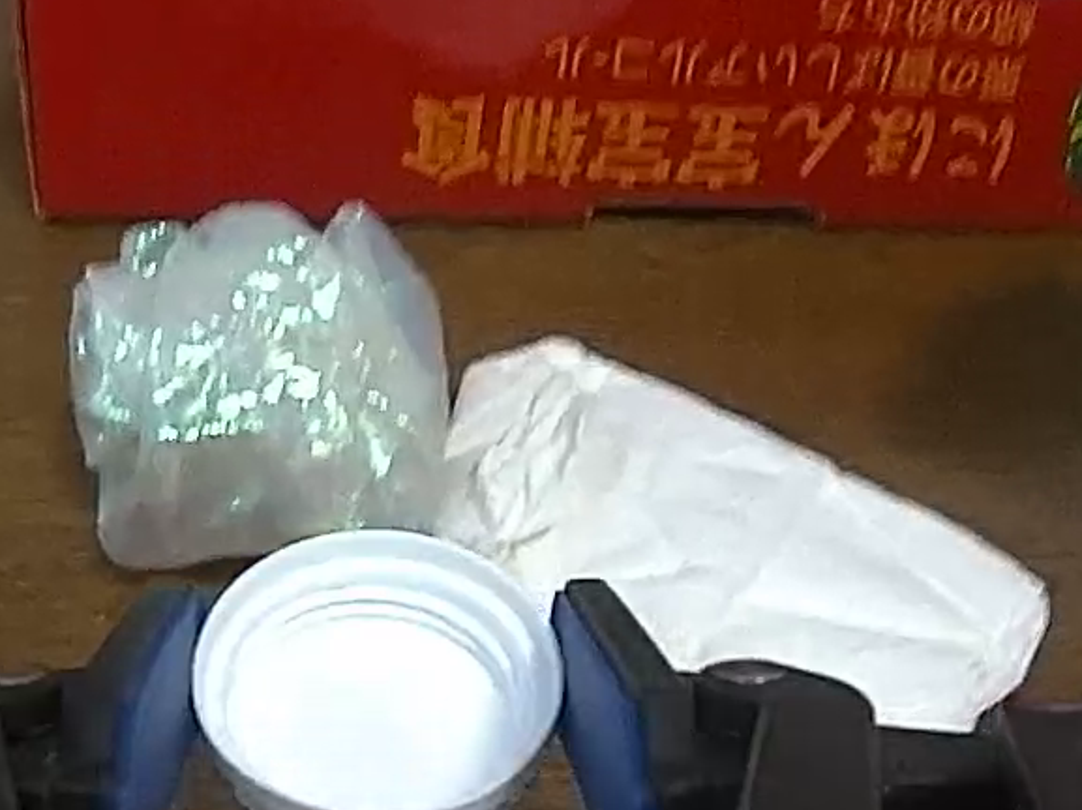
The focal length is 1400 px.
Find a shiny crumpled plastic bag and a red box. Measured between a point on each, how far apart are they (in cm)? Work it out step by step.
Shiny crumpled plastic bag: pixel (252, 379), depth ≈ 19.9 cm
Red box: pixel (580, 126), depth ≈ 32.0 cm
Gap in the image plane ≈ 8.1 cm
Depth gap = 32.0 - 19.9 = 12.1 cm
Distance = √(gap in the image plane² + depth gap²) = √(8.1² + 12.1²) = 14.6 cm
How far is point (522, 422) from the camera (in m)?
0.24
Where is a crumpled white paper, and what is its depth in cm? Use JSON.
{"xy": [730, 522], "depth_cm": 22.2}
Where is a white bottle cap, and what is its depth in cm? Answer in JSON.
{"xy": [374, 719], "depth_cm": 13.0}
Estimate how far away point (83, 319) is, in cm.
20.7
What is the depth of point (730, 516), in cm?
22.4
